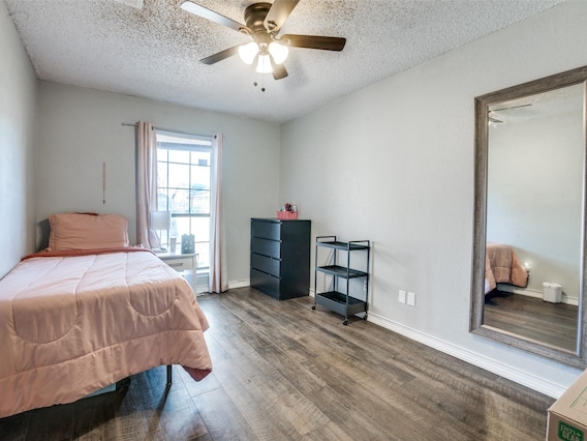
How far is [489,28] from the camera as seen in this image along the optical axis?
2117 millimetres

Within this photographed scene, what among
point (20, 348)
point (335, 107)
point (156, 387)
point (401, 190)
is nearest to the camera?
point (20, 348)

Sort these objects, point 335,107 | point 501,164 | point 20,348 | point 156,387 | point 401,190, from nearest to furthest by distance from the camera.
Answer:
point 20,348 < point 156,387 < point 501,164 < point 401,190 < point 335,107

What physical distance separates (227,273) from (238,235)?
0.57 metres

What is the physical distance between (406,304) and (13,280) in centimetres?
295

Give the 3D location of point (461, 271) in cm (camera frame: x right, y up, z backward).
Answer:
(131, -40, -234)

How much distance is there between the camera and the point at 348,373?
6.67 feet

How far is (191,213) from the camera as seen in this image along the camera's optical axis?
3930mm

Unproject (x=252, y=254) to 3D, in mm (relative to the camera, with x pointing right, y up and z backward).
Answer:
(-611, -495, -4212)

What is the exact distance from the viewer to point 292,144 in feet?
13.9

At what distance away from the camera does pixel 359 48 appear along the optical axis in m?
2.37

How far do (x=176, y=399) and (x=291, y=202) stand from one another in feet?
9.82

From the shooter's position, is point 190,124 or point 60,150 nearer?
point 60,150

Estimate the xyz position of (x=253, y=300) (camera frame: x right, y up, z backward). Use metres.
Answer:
(-0.51, -1.00, -3.58)

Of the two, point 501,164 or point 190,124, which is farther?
point 190,124

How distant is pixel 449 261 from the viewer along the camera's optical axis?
95.1 inches

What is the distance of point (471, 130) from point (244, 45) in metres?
1.80

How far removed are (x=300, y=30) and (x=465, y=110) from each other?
4.63ft

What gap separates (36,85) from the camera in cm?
277

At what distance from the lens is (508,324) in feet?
6.88

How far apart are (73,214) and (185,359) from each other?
2228mm

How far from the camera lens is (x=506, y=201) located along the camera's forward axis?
6.95ft
